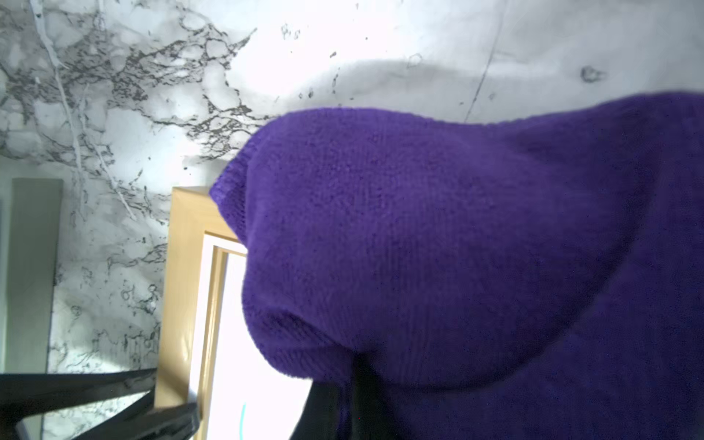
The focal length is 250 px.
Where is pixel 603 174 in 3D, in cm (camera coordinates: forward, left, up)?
(7.5, -7.9, 1.2)

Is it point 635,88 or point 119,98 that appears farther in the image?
point 119,98

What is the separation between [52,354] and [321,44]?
251 mm

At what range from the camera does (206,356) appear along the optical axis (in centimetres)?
12.1

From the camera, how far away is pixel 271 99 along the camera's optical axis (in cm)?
11.5

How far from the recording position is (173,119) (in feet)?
0.422

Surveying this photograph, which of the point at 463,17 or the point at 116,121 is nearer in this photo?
the point at 463,17

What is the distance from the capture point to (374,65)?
103 mm

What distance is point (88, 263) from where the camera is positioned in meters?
0.153

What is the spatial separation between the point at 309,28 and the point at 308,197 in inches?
3.06

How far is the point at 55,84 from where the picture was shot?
0.146 metres

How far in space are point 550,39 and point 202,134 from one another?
5.99 inches

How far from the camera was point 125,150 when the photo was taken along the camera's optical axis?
13.8 cm

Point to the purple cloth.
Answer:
(457, 248)

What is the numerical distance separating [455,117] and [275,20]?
0.090 m

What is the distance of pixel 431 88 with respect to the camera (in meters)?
0.099

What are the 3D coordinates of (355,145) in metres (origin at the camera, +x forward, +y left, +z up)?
(0.081, -0.004, 0.021)

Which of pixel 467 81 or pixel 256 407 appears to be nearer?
pixel 467 81
